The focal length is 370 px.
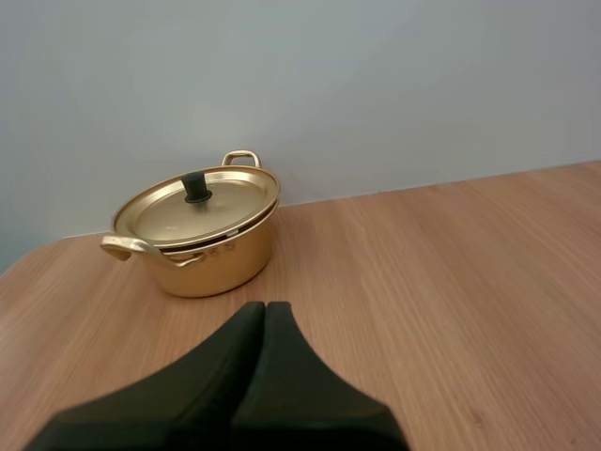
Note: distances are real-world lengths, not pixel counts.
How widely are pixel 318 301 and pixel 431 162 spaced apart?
271mm

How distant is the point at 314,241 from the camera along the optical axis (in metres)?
0.421

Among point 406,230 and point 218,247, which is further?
point 406,230

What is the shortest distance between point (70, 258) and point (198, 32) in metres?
0.314

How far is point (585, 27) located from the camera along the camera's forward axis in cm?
41.9

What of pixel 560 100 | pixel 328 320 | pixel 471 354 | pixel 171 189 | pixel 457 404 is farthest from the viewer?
pixel 560 100

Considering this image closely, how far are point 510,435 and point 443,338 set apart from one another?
0.077 metres

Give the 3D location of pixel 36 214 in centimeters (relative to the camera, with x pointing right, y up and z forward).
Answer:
(-36.5, 1.3, 48.6)

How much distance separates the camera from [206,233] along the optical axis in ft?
1.036

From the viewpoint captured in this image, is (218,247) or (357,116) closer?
(218,247)

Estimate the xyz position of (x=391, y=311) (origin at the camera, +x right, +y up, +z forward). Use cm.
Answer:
(7.1, -7.4, 30.9)

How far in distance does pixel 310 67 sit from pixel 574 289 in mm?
344

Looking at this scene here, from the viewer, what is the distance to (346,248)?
399mm

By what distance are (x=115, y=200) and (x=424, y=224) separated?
39.9 cm

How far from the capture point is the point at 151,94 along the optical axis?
422 millimetres

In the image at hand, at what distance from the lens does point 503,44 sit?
0.422m

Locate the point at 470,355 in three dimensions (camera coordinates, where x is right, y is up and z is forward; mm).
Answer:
(118, -94, 261)

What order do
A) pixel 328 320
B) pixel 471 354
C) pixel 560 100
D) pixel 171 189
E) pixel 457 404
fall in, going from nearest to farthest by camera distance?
pixel 457 404
pixel 471 354
pixel 328 320
pixel 171 189
pixel 560 100

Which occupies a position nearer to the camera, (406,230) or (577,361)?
(577,361)

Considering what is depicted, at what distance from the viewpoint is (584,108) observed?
18.43 inches

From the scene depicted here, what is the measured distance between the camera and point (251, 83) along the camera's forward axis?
1.391ft

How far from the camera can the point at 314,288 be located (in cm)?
34.8

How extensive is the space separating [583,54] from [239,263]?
1.546 ft
